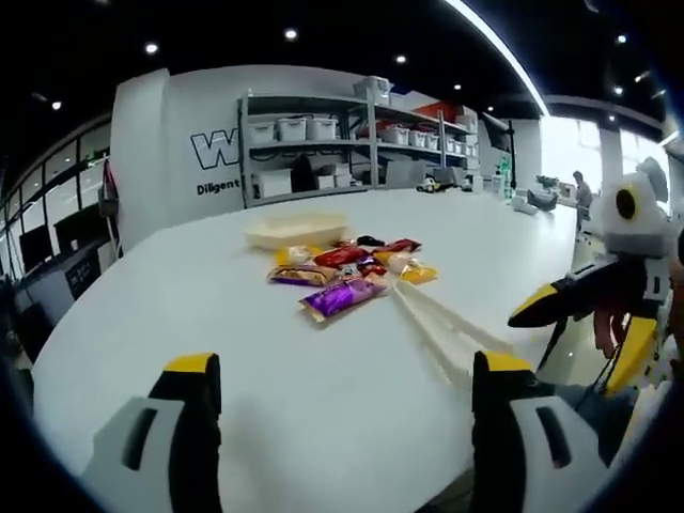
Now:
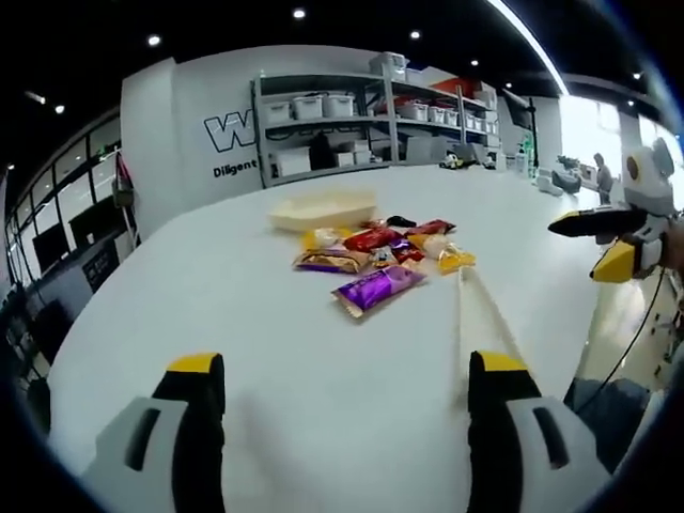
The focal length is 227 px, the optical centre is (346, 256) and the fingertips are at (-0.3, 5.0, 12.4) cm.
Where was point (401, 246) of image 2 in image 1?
[366, 262]
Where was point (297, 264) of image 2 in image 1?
[270, 277]
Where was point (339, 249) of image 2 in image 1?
[309, 265]
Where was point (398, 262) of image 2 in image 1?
[362, 276]
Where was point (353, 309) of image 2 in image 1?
[317, 316]
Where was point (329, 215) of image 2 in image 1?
[303, 234]
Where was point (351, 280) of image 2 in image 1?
[317, 291]
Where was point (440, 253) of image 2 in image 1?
[403, 268]
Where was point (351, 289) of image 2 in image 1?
[316, 298]
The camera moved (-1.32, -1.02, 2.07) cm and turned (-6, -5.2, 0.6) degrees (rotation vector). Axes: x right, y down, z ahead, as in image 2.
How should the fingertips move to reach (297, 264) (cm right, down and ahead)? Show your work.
Match in image 1: (270, 277)
Lens distortion: too large to triangulate
Estimated depth ~ 25.6 cm
Right of the camera = (x - centre x) * depth / focal length = (297 - 346) * 25.6 / 227 = -5.5 cm
Down from the camera = (y - centre y) * depth / focal length = (264 - 256) * 25.6 / 227 = 0.9 cm
From the fingertips = (right, down, depth) - fingertips = (-5.5, 0.9, 25.6) - (-0.3, 5.0, 12.4) = (-5.2, -4.1, 13.2) cm
Between the fingers? no
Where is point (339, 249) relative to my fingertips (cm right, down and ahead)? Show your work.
Match in image 1: (309, 265)
Lens distortion: small
With the camera's turn undone = (309, 265) rotated by (6, 5.2, -0.6) degrees = (330, 241)
Shift in x = 330 - 339 = -9 px, too small to triangulate
Estimated depth ~ 28.2 cm
Right of the camera = (x - centre x) * depth / focal length = (339 - 346) * 28.2 / 227 = -0.9 cm
Down from the camera = (y - centre y) * depth / focal length = (249 - 256) * 28.2 / 227 = -0.9 cm
From the fingertips = (right, down, depth) - fingertips = (-0.9, -0.9, 28.2) - (-0.3, 5.0, 12.4) = (-0.6, -5.9, 15.8) cm
Between the fingers? no
